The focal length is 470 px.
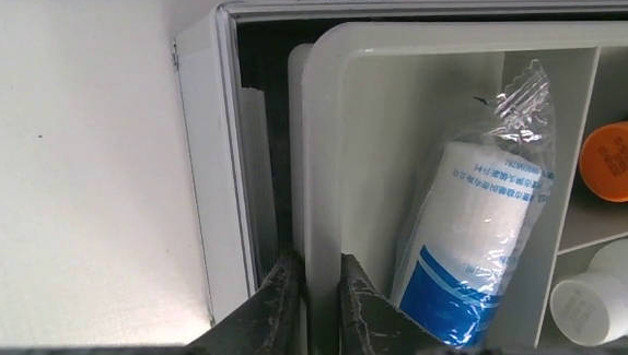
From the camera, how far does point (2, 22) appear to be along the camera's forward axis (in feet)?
0.654

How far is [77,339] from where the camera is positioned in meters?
0.233

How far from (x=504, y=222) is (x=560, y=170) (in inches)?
1.56

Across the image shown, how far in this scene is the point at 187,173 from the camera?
239mm

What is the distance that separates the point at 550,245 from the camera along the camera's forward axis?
20.4 centimetres

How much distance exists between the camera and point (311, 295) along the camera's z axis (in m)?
0.122

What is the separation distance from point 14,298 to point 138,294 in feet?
0.178

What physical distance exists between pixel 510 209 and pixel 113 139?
17.7 cm

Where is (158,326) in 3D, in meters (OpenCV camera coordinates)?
(-0.083, 0.079, 0.247)

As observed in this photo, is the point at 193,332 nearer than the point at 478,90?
No

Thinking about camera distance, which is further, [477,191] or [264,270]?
[477,191]

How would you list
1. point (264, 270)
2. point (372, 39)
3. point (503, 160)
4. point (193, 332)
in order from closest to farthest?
point (372, 39)
point (264, 270)
point (503, 160)
point (193, 332)

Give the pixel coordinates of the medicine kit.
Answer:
(212, 162)

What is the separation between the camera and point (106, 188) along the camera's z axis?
0.226 meters

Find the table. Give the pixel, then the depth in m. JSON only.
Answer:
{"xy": [24, 162], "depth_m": 0.211}

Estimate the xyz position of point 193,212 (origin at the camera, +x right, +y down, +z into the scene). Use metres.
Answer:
(-0.062, 0.018, 0.243)

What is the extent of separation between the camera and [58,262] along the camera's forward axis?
0.224 metres

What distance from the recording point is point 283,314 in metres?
0.093
